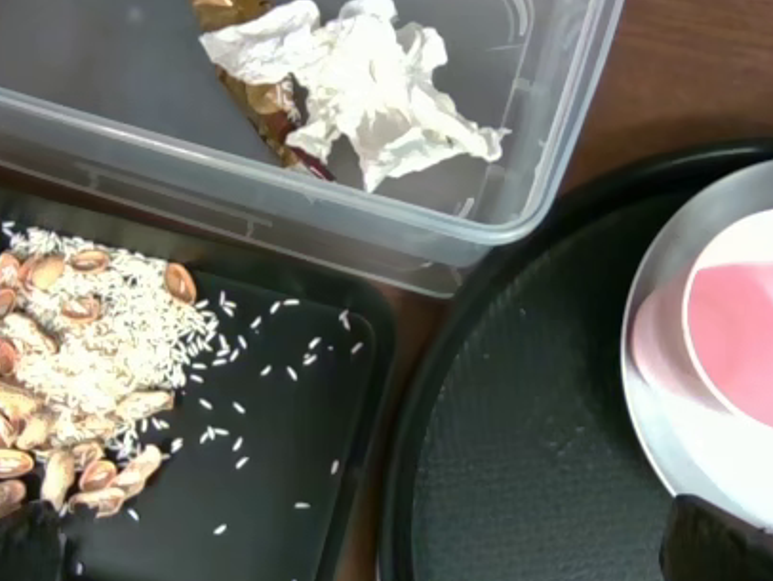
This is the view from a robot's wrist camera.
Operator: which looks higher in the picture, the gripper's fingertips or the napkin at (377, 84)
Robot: the napkin at (377, 84)
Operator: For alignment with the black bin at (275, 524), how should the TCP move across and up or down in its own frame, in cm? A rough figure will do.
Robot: left: 4 cm / down: 14 cm
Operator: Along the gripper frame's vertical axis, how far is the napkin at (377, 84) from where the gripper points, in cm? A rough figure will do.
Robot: up: 4 cm
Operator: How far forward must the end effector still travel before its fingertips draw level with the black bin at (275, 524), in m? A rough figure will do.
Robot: 0.14 m
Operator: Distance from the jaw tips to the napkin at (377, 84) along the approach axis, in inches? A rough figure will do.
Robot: 8 in
